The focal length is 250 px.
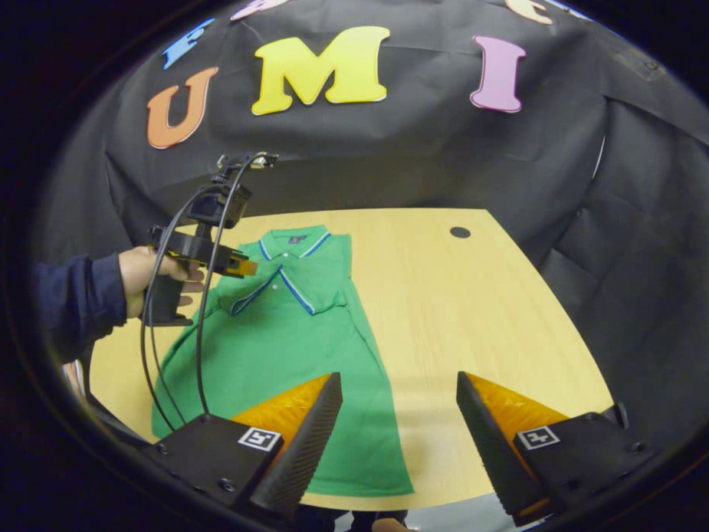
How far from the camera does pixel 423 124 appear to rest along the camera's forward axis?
494mm

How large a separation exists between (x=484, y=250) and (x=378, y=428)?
0.47m

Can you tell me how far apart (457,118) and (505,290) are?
0.48m

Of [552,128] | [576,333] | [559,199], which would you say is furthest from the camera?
[559,199]

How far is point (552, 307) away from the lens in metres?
0.34

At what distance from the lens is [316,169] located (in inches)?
24.31

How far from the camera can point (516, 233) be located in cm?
70.1

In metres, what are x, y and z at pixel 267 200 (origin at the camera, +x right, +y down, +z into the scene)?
(-0.274, -0.224, 0.695)

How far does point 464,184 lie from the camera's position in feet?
2.04

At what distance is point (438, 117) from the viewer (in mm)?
473

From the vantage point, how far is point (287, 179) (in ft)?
2.10

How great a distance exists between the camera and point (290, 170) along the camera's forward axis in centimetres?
61.9

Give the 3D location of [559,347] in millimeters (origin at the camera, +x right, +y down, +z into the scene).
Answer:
(325, 153, 272)

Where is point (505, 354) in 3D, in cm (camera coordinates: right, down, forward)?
(21.9, 15.1, 29.1)

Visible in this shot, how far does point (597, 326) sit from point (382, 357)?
809 millimetres

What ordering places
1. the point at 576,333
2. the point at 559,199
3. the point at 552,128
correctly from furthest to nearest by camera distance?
the point at 559,199
the point at 552,128
the point at 576,333

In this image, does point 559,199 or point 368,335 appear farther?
point 559,199

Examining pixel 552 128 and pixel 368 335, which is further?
pixel 552 128

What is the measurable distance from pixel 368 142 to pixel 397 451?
0.69 m

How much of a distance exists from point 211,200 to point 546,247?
0.98 meters

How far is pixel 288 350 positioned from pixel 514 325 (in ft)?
1.20

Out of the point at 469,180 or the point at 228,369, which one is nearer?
the point at 228,369

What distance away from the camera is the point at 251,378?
0.30 m
